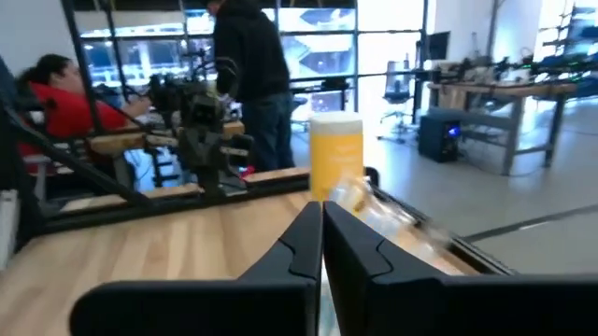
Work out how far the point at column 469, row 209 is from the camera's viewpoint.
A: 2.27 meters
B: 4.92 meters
A: 2.27 meters

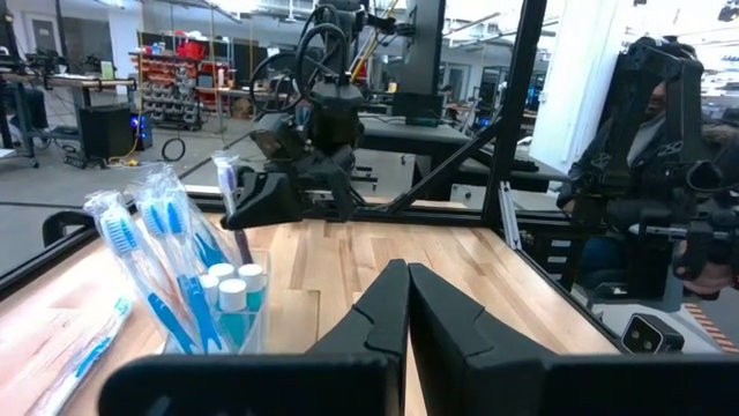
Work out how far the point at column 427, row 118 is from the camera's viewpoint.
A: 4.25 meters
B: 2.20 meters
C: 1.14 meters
C: 1.14 meters

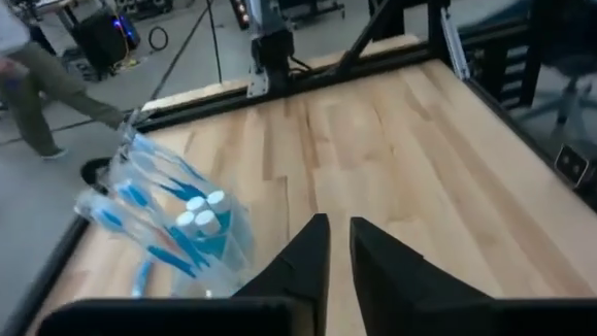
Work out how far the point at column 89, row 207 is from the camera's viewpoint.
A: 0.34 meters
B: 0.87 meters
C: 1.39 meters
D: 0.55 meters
A: 0.34 meters

